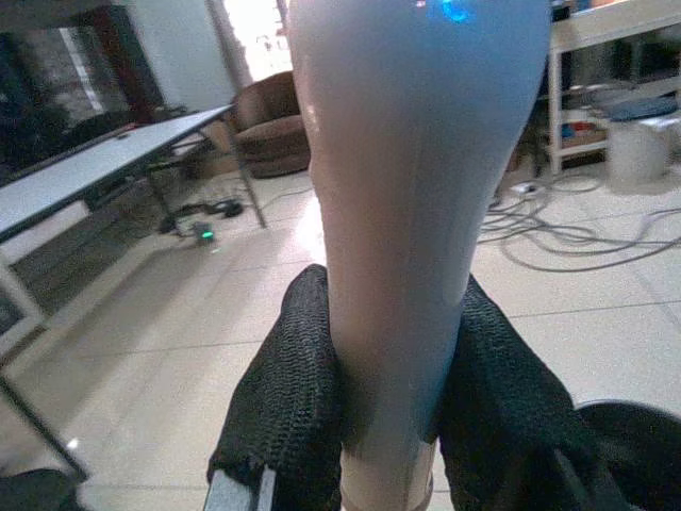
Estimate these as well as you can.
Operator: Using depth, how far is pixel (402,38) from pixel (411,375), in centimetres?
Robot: They're about 5.0 cm apart.
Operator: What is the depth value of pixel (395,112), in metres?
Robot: It's about 0.069 m away.
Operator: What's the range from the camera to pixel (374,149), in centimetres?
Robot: Its depth is about 7.4 cm.
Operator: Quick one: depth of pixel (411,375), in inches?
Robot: Maybe 2.5 in.
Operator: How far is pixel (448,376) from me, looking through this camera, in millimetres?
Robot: Somewhere near 71 mm.
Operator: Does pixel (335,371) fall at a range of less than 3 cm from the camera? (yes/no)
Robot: no
